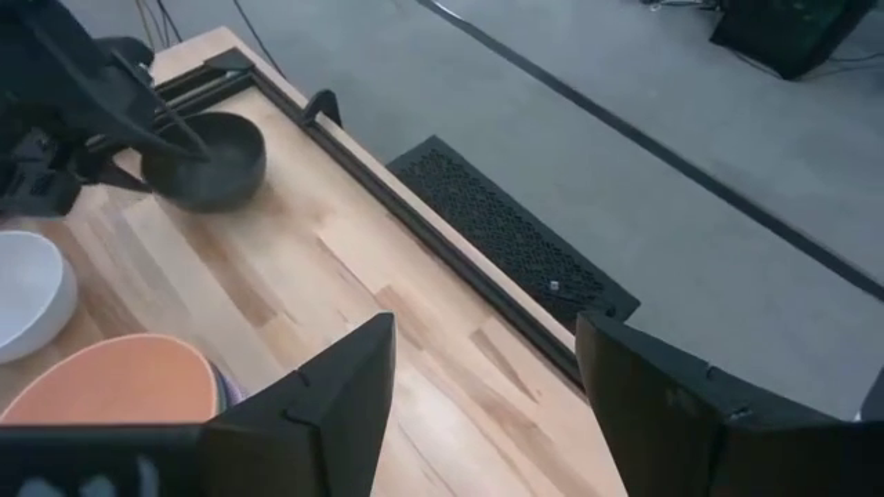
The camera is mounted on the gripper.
> remaining fingertip advance to the orange bowl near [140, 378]?
Along the gripper's pointing direction, the orange bowl lies ahead of the fingertips by 208 mm.
> How far left/right must the TCP travel to sit in line with the orange bowl?
For the fingers to line up with the orange bowl, the hand should shift 260 mm to the left.
